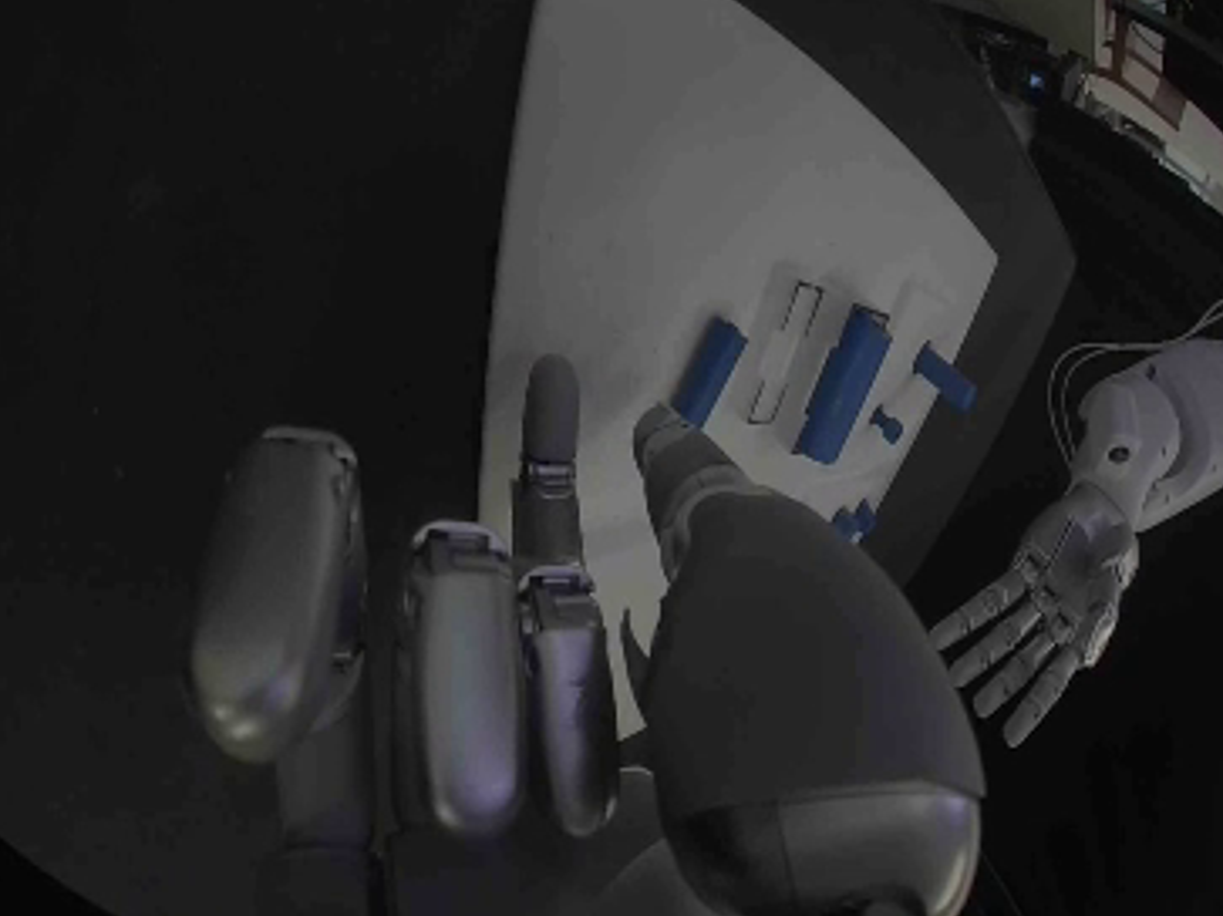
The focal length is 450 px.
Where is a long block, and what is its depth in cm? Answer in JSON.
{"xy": [854, 375], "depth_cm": 19.4}
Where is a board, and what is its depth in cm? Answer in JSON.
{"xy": [662, 112], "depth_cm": 11.9}
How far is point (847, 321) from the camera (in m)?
0.19
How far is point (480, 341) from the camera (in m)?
0.13
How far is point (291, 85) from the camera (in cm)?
6.9
